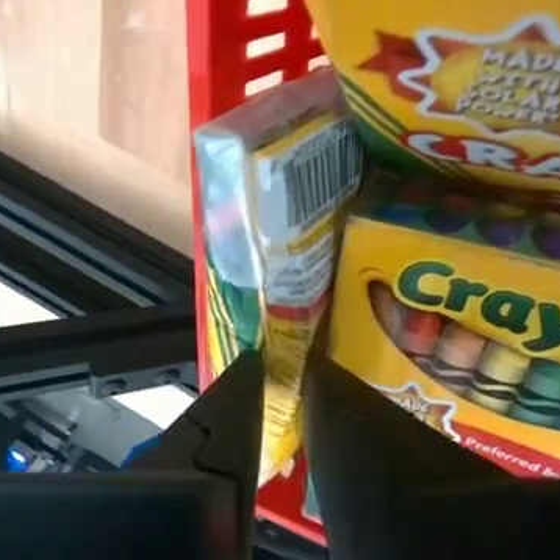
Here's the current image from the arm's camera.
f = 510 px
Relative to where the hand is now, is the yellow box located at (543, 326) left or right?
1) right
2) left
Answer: 1) right
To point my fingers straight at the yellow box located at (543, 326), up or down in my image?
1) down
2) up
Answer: 2) up
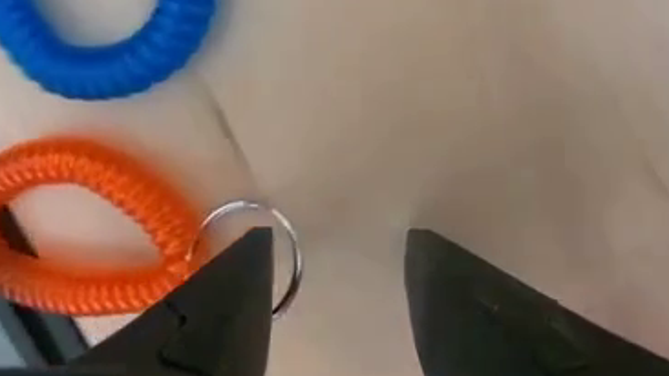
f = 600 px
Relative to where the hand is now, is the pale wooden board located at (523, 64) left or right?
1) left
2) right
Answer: 2) right
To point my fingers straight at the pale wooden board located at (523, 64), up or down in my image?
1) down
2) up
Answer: 2) up
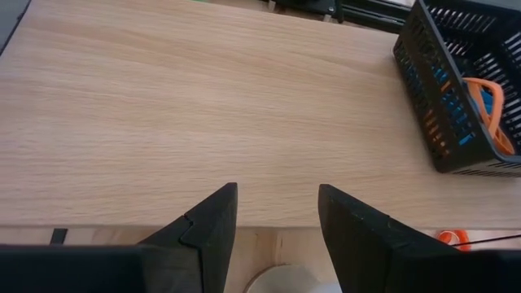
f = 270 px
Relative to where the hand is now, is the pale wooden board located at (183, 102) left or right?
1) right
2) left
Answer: 2) left
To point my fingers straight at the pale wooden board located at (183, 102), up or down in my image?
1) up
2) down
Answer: 1) up
